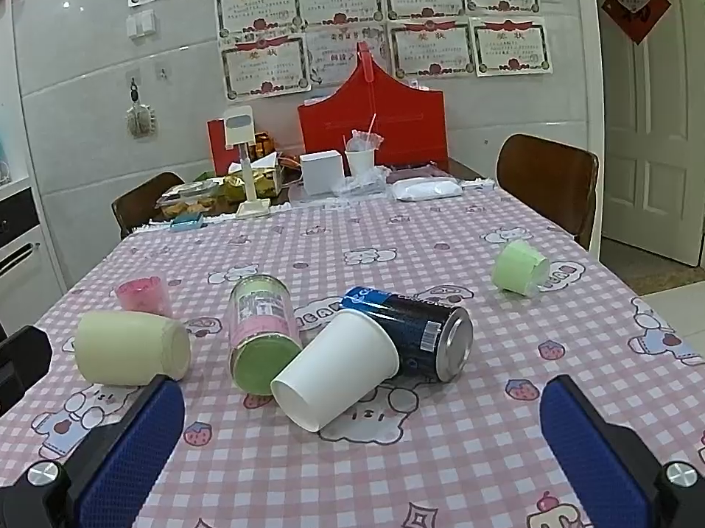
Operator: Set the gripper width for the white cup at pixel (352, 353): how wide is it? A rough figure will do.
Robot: 0.06 m
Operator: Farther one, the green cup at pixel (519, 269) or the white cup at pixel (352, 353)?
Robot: the green cup
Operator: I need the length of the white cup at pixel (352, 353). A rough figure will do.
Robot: 0.10 m
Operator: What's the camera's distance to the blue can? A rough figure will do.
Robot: 0.36 m
